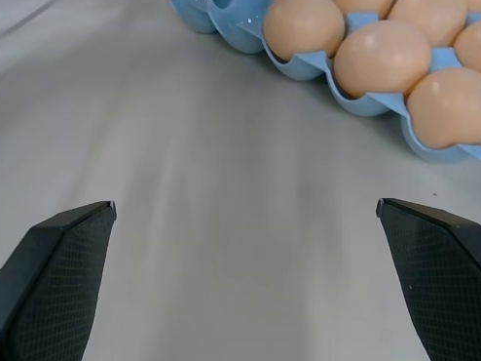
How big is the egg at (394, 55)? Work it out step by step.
Physical size ~ 4.6 cm
Edge pixels: (334, 62), (430, 52)
Size in the image = sqrt((430 - 334)**2 + (62 - 52)**2) = 97 px
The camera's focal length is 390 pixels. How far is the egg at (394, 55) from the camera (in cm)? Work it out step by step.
Distance from the camera = focal length * physical size / size in the image = 390 * 4.6 / 97 = 18.5 cm
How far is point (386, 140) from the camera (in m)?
0.210
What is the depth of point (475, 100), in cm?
16.8
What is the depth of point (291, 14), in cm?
21.0
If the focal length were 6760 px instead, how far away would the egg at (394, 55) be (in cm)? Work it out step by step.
Distance from the camera = focal length * physical size / size in the image = 6760 * 4.6 / 97 = 320.6 cm
